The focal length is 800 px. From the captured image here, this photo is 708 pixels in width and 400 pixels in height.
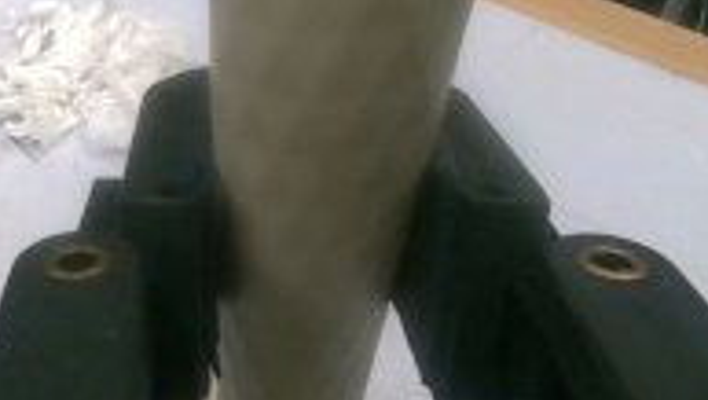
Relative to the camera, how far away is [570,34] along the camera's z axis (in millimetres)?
497

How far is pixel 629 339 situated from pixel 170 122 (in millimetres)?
52

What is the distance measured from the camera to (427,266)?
0.09m

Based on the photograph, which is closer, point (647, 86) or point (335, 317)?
point (335, 317)

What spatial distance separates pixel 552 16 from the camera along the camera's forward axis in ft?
1.78

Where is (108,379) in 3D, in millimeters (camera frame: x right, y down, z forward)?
(-18, 13, 58)

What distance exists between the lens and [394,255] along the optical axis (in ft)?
0.31

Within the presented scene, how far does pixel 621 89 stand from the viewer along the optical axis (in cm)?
45.8

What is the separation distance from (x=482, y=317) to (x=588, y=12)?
0.51 metres

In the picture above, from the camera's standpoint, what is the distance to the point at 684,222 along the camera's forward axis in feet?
1.26

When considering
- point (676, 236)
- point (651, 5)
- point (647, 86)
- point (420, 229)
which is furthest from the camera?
point (651, 5)

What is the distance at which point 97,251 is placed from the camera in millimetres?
71

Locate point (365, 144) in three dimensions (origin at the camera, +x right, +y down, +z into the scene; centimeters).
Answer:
(0.1, -0.5, 7.7)

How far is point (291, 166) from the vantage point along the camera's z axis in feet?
0.26

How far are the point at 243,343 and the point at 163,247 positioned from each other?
0.095 ft

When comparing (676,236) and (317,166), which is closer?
(317,166)

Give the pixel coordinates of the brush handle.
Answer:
(357, 5)
